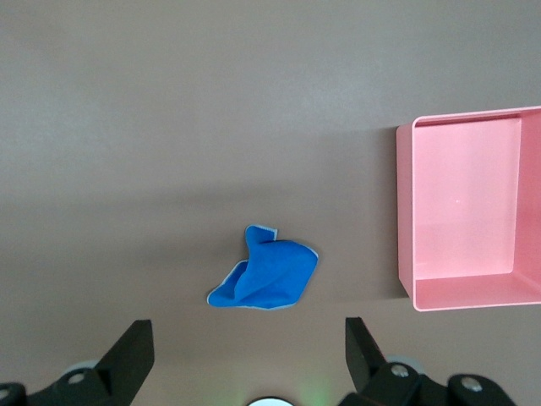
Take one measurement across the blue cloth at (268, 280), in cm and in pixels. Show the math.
Actual size ≈ 14.1 cm
Edge pixels: (238, 264), (299, 298)
Size in the image = √((299 - 238)² + (298 - 264)²) = 70 px
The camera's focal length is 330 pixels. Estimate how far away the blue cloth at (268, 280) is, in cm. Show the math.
Depth = focal length × actual size / size in the image = 330 × 14.1 / 70 = 66.5 cm
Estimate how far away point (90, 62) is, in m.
0.588
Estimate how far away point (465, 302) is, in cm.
56.1
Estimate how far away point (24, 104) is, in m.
0.608
